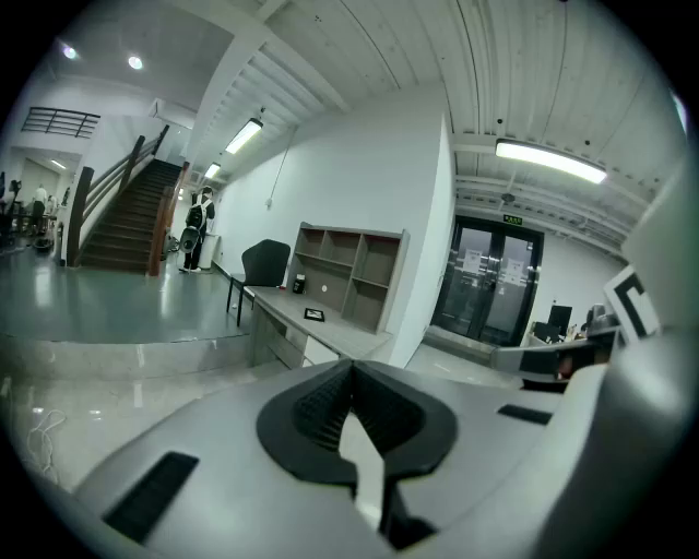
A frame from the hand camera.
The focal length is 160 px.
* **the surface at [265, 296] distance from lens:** 103.6cm.
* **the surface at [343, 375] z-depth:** 9.6cm.
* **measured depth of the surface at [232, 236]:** 275.9cm.
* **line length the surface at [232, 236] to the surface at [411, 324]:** 335.8cm.
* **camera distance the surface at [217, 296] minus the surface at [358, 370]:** 175.5cm.
